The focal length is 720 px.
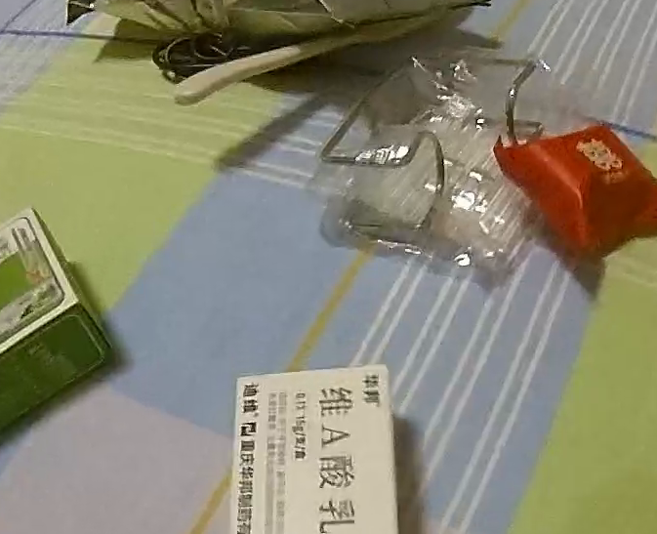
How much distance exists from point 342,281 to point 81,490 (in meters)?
0.103

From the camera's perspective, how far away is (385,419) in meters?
0.148

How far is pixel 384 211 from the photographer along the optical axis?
0.798 feet

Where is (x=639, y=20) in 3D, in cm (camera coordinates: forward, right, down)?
(30.9, 14.1, -12.3)

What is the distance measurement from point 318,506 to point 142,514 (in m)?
0.076

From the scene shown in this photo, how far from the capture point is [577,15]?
12.41 inches

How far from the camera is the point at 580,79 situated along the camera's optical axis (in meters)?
0.284

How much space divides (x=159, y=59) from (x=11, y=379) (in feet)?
0.602

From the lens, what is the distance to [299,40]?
28.6 cm

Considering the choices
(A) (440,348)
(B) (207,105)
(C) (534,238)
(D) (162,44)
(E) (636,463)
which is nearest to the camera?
(E) (636,463)

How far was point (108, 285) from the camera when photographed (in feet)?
0.815

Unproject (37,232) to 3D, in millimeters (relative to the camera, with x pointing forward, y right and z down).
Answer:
(226, -94, -15)

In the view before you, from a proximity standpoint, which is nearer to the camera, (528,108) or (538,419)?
(538,419)

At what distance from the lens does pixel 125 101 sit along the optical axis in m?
0.322

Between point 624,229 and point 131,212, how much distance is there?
0.175 m

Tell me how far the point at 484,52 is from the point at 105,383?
20.4cm

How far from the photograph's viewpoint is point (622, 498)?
17.3 cm

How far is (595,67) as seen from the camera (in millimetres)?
288

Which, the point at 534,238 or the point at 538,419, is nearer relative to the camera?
the point at 538,419

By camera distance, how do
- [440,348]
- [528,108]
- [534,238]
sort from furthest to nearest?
1. [528,108]
2. [534,238]
3. [440,348]

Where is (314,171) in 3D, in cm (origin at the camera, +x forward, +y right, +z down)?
(26.8, -0.5, -3.5)

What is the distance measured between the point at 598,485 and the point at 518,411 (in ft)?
0.100

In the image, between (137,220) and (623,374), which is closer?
(623,374)
